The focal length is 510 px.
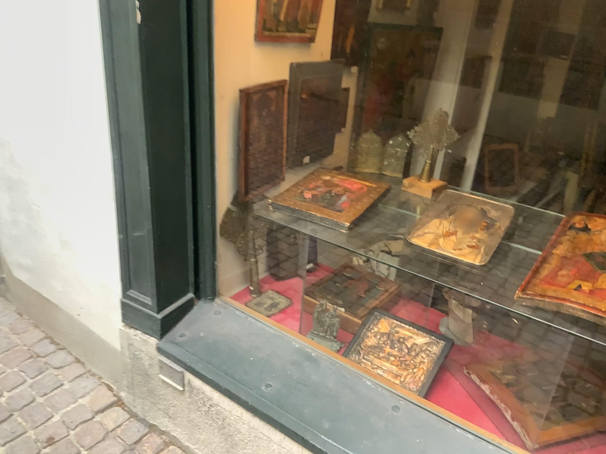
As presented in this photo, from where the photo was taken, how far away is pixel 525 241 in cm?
107

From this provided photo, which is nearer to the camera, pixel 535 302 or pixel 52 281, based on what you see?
pixel 535 302

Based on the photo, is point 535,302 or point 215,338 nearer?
point 535,302

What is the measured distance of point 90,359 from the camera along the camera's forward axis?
2.08 m

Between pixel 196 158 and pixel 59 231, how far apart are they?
78cm

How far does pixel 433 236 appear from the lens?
140 cm

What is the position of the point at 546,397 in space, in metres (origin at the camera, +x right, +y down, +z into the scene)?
(0.58, 0.39, 1.17)

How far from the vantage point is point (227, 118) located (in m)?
1.55

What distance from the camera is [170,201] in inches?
59.1

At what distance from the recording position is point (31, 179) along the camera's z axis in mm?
1981

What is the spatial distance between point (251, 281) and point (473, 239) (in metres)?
0.86

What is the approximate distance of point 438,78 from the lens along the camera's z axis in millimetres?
1089

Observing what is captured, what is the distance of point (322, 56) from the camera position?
1750mm

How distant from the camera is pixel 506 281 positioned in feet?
3.96

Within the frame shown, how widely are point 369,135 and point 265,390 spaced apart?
2.51 ft

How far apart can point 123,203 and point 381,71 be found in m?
0.90

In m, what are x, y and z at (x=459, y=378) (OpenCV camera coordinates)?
(0.48, 0.45, 1.50)

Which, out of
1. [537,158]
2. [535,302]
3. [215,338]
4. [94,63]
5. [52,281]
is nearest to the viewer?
[537,158]

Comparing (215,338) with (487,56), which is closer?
(487,56)

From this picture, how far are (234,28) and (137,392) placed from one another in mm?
1309

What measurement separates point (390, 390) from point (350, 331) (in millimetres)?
274

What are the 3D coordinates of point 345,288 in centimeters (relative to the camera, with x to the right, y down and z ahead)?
(18, 23, 187)

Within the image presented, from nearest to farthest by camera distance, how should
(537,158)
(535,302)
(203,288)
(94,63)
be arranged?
(537,158)
(535,302)
(94,63)
(203,288)
